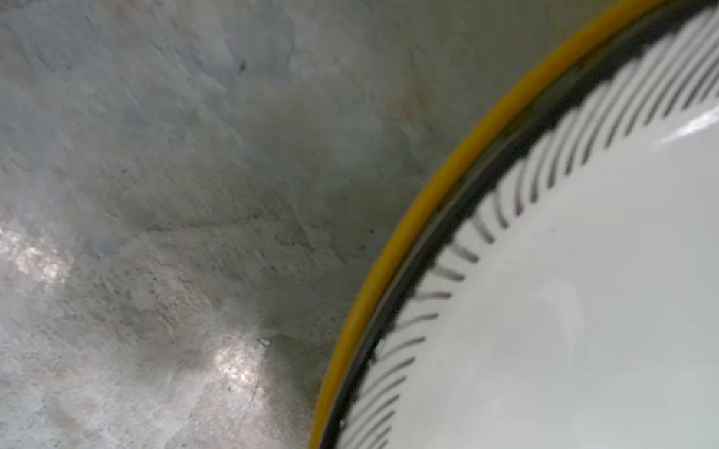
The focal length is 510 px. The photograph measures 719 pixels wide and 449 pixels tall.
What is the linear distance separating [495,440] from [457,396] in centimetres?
1.9

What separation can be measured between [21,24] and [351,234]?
0.079 meters

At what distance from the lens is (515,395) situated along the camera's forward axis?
0.418 feet

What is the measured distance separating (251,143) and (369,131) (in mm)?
27

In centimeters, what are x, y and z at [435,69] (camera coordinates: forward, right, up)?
(12.3, 1.6, 3.1)

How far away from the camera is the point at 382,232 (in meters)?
0.128

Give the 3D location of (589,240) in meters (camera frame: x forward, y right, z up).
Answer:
(0.120, 0.049, -0.004)

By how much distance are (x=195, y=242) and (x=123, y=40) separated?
0.041 meters

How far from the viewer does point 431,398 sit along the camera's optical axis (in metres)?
0.117

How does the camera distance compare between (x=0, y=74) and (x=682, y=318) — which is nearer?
(x=0, y=74)

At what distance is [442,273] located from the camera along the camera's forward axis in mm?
82

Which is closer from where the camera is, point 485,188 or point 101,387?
point 485,188

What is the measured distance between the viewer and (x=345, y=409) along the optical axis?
0.080 m

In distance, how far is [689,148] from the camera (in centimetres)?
11.9

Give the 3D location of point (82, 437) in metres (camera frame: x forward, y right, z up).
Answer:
(0.119, -0.071, -0.051)

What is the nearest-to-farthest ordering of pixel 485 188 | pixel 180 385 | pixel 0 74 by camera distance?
pixel 485 188, pixel 0 74, pixel 180 385

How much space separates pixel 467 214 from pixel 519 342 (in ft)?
0.186

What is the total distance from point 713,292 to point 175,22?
0.133 m

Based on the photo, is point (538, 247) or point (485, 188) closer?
point (485, 188)

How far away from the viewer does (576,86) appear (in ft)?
0.262

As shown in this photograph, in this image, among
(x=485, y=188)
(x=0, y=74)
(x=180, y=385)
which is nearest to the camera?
(x=485, y=188)

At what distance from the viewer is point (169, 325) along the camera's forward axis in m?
0.119

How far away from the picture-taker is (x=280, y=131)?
0.383ft
